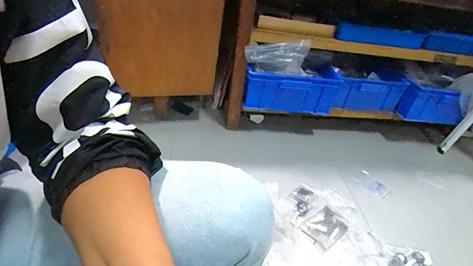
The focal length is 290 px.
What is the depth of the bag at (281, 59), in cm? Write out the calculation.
Edge pixels: (244, 49), (308, 52)
Physical size ≈ 21.7 cm
Apparent size = sqrt((308 - 244)^2 + (52 - 49)^2) = 64 px
Depth = focal length * physical size / apparent size = 290 * 21.7 / 64 = 98.3 cm
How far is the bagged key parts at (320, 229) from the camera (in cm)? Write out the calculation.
Edge pixels: (313, 243), (343, 217)
Physical size ≈ 11.0 cm
Apparent size = sqrt((343 - 313)^2 + (243 - 217)^2) = 40 px
Depth = focal length * physical size / apparent size = 290 * 11.0 / 40 = 79.8 cm
